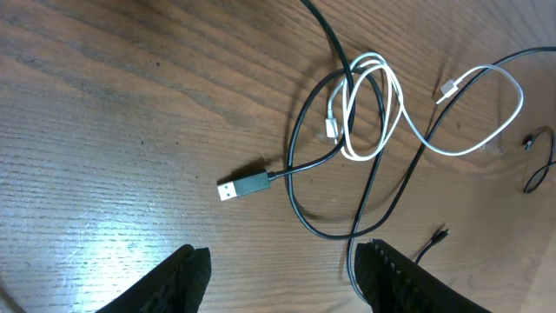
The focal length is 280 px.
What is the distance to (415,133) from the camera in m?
0.324

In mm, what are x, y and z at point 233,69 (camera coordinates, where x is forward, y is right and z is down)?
(200, -33, -62)

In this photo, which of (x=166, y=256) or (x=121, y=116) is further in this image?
(x=166, y=256)

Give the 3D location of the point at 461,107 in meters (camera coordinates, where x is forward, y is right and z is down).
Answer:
(0.360, 0.233, -0.064)

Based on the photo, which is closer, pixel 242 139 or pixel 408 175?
pixel 242 139

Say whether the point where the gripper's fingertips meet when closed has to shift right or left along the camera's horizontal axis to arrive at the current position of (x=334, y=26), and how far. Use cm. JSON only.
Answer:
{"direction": "right", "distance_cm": 4.5}

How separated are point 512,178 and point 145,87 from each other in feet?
1.990

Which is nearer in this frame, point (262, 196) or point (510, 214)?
point (262, 196)

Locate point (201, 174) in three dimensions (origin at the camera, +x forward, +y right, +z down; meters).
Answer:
(0.208, -0.058, 0.013)

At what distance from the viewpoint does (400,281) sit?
0.069 meters

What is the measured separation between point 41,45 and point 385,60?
0.257 m

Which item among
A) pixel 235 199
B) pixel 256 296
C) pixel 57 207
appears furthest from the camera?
pixel 256 296

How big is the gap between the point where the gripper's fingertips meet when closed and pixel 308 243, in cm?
19.7

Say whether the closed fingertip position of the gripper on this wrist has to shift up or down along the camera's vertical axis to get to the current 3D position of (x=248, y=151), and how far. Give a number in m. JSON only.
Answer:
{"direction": "up", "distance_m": 0.038}

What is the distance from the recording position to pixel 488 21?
34.3 cm

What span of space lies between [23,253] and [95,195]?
4.9 cm

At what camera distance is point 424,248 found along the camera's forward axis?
405 millimetres

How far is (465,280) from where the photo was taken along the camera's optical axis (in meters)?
0.512

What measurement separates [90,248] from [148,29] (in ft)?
0.471

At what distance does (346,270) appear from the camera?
1.066 feet

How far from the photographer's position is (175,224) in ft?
0.682

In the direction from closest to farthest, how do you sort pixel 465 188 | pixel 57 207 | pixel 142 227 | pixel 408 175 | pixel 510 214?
pixel 57 207
pixel 142 227
pixel 408 175
pixel 465 188
pixel 510 214

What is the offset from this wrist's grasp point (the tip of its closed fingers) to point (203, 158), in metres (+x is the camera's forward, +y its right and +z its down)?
(0.110, -0.055, -0.032)

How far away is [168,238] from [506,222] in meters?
0.622

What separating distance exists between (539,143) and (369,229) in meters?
0.445

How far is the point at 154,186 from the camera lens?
19.3 cm

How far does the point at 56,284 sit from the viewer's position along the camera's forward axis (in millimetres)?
178
